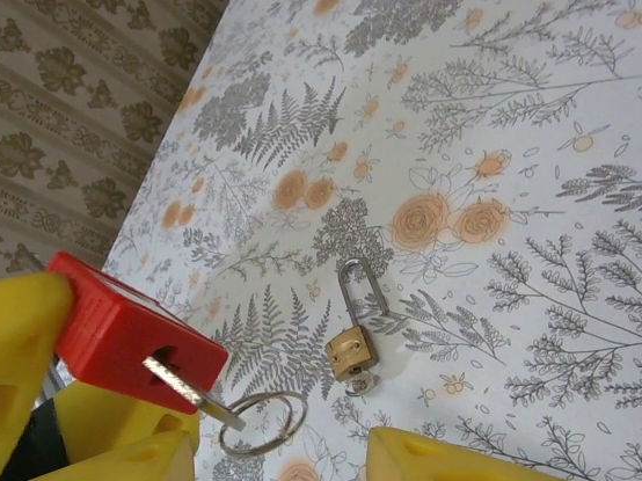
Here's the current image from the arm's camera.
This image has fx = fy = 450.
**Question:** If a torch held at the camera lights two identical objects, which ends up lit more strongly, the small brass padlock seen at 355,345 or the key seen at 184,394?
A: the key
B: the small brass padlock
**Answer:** A

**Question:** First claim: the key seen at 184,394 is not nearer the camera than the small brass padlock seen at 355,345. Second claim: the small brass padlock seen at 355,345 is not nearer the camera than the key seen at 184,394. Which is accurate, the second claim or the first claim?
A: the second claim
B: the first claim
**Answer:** A

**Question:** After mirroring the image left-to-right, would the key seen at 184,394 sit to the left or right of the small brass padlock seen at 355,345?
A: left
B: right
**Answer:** B

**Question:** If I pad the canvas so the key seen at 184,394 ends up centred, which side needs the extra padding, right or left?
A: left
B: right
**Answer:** A

